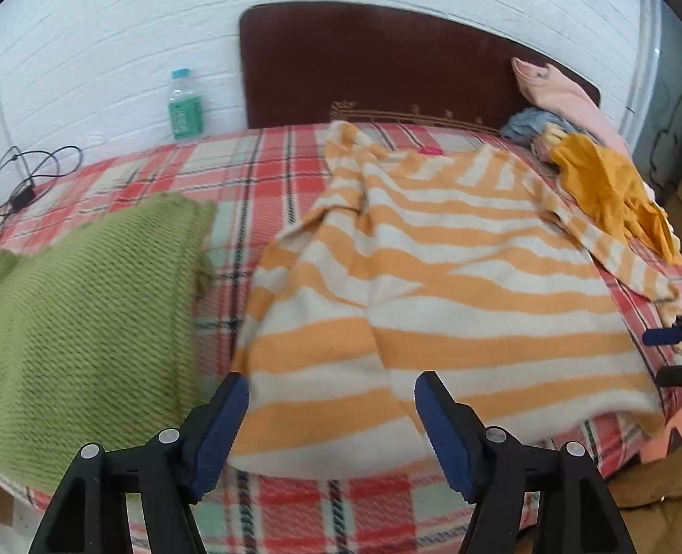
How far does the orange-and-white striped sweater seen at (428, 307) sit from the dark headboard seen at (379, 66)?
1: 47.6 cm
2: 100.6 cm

1

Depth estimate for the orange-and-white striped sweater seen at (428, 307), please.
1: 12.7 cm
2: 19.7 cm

2

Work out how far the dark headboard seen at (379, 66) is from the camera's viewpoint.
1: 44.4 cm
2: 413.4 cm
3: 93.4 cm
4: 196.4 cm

1

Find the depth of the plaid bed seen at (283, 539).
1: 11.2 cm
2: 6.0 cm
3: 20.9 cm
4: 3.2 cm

1

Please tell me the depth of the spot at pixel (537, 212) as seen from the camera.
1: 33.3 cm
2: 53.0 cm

1

